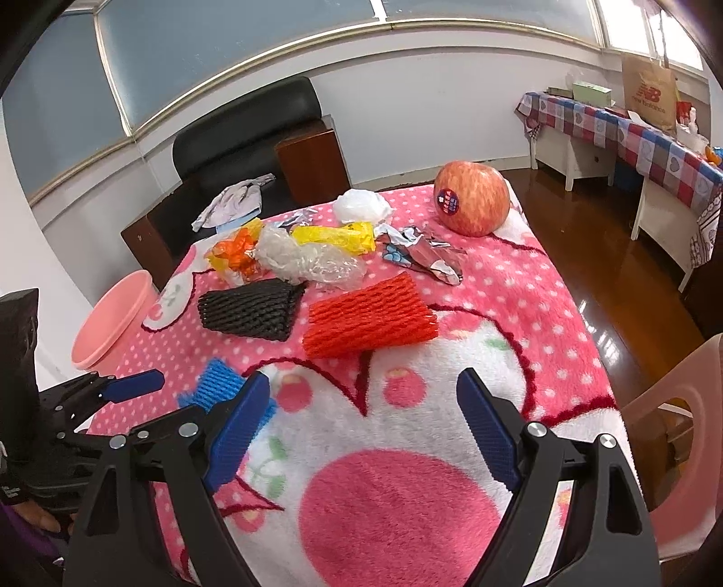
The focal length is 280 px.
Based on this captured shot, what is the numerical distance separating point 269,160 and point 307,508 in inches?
50.92

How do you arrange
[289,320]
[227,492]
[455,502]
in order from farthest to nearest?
[289,320], [227,492], [455,502]

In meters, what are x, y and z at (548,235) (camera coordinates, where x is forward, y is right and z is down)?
(0.979, 0.800, -0.266)

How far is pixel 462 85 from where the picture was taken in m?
1.122

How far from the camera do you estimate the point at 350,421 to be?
6.50 inches

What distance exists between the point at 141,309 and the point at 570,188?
1827mm

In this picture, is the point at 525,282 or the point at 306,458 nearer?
the point at 306,458

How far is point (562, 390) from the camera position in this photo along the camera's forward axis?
0.432ft

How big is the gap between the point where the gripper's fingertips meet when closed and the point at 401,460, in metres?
0.061

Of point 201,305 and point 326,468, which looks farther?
point 201,305

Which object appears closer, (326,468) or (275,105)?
(326,468)

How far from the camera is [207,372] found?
209 mm

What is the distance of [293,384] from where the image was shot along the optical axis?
196mm

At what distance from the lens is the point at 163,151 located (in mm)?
1186

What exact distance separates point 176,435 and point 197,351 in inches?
8.55

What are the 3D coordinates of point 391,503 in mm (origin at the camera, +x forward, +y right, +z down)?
(120, 16, 111)

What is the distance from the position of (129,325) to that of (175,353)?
0.418 ft

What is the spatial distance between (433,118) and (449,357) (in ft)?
5.053

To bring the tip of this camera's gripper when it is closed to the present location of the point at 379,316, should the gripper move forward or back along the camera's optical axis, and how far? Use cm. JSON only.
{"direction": "forward", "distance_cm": 6.7}

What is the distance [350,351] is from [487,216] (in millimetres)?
175

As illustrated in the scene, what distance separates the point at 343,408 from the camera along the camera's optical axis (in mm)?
173

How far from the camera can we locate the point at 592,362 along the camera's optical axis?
13.2cm

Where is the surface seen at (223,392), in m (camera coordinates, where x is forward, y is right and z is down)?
(0.187, -0.106, 0.072)

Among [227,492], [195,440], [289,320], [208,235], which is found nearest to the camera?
[195,440]

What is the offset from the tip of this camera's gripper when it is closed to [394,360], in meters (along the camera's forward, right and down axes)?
(0.062, 0.022, 0.007)

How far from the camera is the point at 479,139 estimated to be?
1352 mm

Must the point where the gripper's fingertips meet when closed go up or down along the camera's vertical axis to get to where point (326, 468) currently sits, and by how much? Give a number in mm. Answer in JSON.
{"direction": "down", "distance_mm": 66}
